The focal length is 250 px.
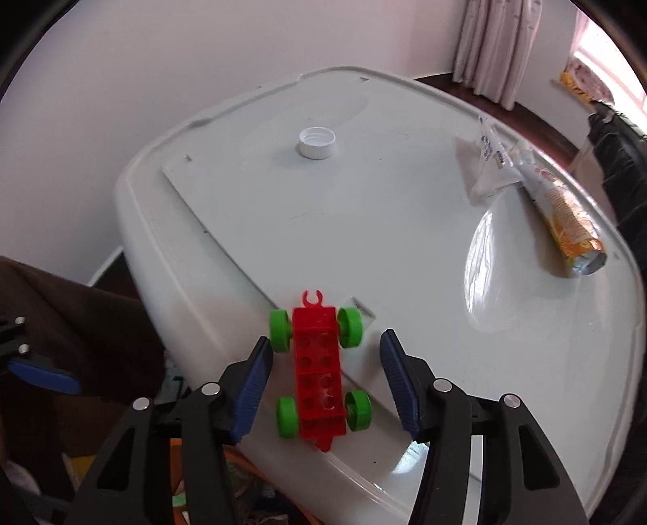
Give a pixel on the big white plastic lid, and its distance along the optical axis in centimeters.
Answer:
(404, 226), 16.2 centimeters

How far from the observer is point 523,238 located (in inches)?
6.21

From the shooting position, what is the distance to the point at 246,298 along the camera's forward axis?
139mm

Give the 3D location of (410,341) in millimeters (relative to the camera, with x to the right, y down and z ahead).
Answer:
(46, 34, 126)

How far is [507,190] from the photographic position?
0.18m

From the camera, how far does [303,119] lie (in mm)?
230

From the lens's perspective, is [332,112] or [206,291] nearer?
[206,291]

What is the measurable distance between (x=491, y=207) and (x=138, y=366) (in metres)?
0.50

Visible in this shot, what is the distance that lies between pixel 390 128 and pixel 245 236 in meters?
0.19

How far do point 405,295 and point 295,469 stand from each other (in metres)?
0.11

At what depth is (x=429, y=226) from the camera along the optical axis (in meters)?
0.16

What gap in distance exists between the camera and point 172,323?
130 millimetres

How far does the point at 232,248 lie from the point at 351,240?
0.08m

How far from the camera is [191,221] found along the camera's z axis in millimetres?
164

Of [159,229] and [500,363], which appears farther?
[159,229]

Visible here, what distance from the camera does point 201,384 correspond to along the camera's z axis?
11.5 cm

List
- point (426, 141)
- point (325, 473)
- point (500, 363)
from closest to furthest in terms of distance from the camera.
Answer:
point (325, 473) < point (500, 363) < point (426, 141)

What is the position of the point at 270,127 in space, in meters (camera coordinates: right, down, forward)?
(-0.059, -0.159, 0.222)
